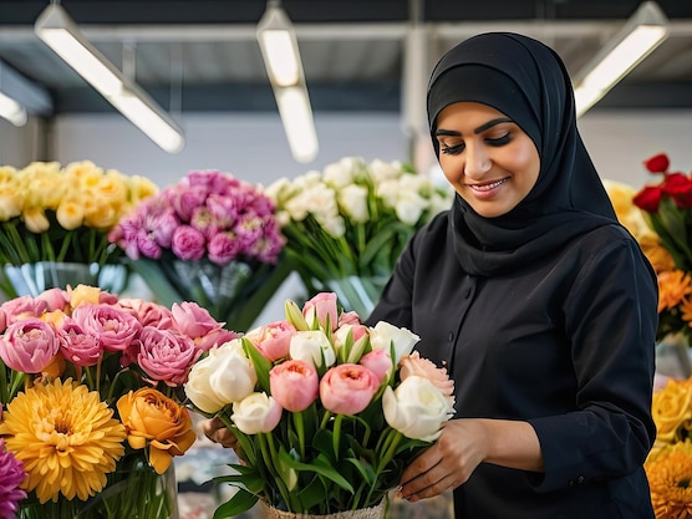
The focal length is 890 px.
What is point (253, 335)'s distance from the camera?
96 centimetres

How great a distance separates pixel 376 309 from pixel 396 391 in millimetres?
639

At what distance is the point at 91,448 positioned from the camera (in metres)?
0.94

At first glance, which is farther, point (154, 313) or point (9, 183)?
point (9, 183)

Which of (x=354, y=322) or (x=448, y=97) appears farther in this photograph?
(x=448, y=97)

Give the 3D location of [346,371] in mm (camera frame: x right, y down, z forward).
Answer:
(1, 111, 880)

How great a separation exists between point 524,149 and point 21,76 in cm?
817

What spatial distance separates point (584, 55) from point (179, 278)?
6255 millimetres

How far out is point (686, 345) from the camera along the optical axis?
1660 mm

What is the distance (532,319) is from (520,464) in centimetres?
21

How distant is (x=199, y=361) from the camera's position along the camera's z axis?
0.99m

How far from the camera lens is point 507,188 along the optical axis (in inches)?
48.0

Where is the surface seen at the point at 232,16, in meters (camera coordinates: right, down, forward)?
(-0.80, -1.70, 6.27)

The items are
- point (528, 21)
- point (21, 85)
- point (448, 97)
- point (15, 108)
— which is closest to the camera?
point (448, 97)

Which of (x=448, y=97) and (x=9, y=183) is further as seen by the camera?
(x=9, y=183)

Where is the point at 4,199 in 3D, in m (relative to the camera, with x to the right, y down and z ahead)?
(-0.67, -0.12, 1.74)

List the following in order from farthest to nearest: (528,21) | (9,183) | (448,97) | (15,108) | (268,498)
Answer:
(528,21)
(15,108)
(9,183)
(448,97)
(268,498)

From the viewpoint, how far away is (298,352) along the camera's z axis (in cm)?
90

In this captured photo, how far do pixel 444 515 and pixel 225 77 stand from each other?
787 centimetres

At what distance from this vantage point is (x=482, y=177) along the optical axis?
1193mm

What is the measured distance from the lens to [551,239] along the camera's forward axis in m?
1.24

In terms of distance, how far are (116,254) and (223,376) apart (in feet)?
3.62

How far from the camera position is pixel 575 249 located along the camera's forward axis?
121cm
